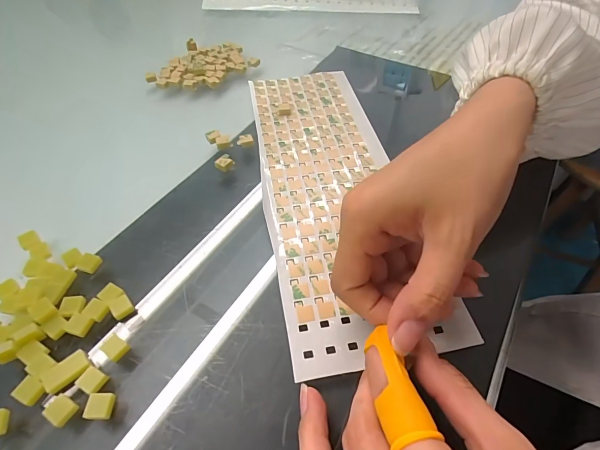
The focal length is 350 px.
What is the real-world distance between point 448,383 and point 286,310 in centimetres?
8.9

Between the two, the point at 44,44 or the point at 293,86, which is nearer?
the point at 293,86

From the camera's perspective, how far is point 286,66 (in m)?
0.40

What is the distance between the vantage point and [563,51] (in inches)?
6.94

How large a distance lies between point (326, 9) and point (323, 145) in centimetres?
27.7

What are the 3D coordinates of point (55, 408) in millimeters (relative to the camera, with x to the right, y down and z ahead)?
(-114, 86, 162)

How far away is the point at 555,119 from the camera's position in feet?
0.63

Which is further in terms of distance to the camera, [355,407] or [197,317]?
[197,317]

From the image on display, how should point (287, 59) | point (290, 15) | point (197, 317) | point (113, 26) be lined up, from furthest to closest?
point (197, 317)
point (113, 26)
point (290, 15)
point (287, 59)

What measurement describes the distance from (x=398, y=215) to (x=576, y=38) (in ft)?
0.44

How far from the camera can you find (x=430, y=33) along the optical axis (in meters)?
0.42

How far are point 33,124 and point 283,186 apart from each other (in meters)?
1.11

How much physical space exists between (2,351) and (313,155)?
0.744 feet

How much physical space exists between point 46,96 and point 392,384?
119.5 cm

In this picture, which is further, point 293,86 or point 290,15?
point 290,15

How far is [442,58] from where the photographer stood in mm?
382

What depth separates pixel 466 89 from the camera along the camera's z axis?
209mm

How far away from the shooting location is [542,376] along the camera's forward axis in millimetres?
334

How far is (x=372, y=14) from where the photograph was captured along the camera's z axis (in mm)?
451

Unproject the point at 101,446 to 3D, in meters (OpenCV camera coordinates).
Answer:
(-0.441, 0.494, 0.774)

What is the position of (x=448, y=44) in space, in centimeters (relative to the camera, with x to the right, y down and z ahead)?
(17.3, -21.1, 40.5)

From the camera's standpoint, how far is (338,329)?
19.0 cm

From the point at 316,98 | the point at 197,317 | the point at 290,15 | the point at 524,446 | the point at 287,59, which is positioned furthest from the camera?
the point at 197,317
